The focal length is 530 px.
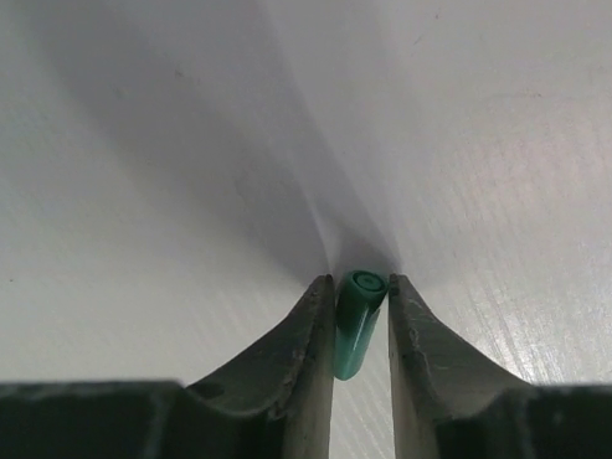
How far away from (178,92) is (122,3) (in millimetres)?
21

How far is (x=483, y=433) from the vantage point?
1.52 inches

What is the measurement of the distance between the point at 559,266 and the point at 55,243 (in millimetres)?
135

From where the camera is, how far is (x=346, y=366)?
0.154 m

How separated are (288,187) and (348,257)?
0.025m

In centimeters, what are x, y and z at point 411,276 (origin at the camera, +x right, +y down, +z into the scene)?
(2.9, 1.3, 14.4)

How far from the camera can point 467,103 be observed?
0.392 ft

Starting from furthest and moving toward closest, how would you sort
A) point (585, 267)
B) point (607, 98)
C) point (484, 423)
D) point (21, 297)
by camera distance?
1. point (21, 297)
2. point (585, 267)
3. point (607, 98)
4. point (484, 423)

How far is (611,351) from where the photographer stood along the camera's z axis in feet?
0.489

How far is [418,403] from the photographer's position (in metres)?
0.062

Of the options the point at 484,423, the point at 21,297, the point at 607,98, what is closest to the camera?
the point at 484,423

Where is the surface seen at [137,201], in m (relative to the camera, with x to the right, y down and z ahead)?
(-0.042, -0.007, 0.142)

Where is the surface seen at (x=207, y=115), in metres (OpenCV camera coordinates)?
(-0.023, -0.027, 0.128)

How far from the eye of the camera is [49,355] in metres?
0.171

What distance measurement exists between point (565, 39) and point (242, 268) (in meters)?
0.098

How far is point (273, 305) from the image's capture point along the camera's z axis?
6.04 inches

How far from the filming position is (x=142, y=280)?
154mm

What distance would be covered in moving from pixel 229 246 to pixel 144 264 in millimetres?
25

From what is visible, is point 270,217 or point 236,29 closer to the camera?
point 236,29

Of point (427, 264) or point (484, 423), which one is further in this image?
point (427, 264)

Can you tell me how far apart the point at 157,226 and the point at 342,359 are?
0.204 ft

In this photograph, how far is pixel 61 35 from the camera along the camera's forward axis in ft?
0.405

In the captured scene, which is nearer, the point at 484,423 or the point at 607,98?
the point at 484,423
